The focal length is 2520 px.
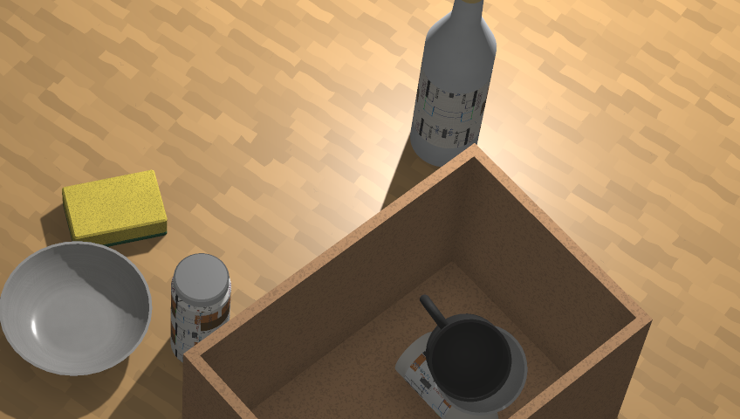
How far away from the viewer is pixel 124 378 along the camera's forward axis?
2.639 m

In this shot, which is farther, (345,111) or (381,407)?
(345,111)

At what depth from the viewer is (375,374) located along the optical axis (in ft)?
8.725

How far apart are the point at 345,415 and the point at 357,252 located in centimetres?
21.0

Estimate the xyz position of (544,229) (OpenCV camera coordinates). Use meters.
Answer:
(0.175, 0.020, 2.516)

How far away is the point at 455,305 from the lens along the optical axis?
2.708 m

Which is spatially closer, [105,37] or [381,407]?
[381,407]

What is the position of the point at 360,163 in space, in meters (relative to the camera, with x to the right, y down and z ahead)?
(-0.010, -0.051, 2.792)

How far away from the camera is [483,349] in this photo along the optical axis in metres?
2.575

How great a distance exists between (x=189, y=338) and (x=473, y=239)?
1.048 ft

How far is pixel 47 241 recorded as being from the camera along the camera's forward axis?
271.4 centimetres

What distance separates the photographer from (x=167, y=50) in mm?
2850

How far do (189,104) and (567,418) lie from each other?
1.957 feet

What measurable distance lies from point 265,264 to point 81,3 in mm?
396

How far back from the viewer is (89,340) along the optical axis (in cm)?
265.3

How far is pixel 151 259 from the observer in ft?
8.899
